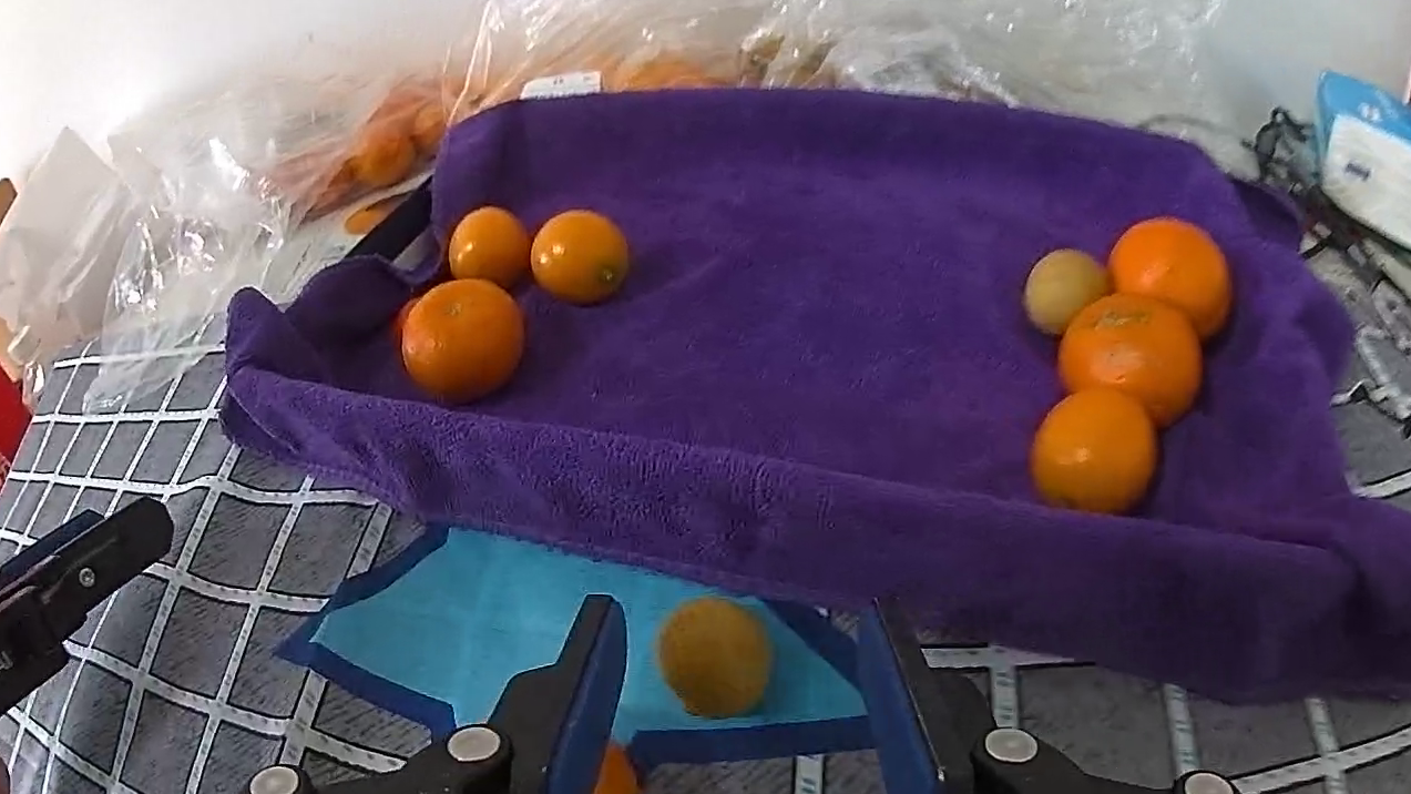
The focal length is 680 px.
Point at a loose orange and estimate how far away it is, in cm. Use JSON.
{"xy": [713, 658], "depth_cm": 13.2}
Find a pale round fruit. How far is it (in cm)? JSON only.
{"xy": [1065, 292], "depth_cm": 18.4}
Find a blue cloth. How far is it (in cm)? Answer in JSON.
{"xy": [461, 630], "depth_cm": 16.0}
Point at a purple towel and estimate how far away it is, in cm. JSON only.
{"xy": [840, 220], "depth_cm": 25.1}
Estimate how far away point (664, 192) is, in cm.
28.1
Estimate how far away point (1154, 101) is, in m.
0.288
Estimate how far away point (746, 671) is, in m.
0.133
